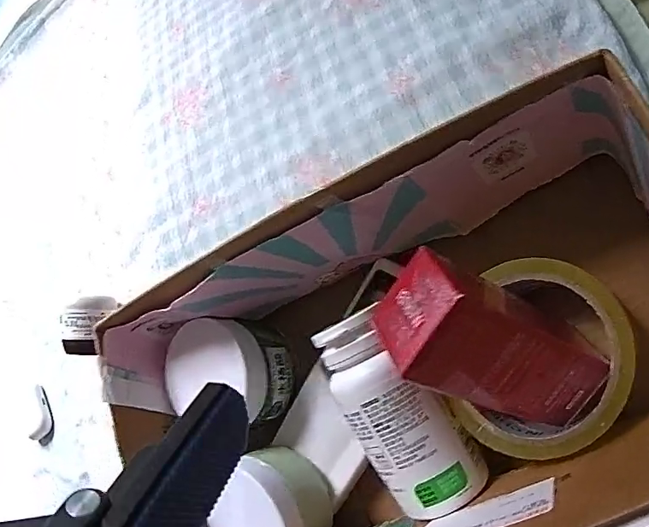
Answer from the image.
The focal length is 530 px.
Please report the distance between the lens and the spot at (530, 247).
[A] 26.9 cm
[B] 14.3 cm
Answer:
[A]
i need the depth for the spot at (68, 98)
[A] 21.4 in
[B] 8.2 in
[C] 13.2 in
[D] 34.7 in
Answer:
[A]
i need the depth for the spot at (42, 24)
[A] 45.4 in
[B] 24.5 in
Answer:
[B]
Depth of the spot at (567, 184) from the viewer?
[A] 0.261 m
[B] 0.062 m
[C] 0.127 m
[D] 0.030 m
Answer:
[A]
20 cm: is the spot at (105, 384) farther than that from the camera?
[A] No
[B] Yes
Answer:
[B]
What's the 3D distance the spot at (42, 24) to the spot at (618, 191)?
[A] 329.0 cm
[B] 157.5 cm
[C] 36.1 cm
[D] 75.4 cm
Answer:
[D]
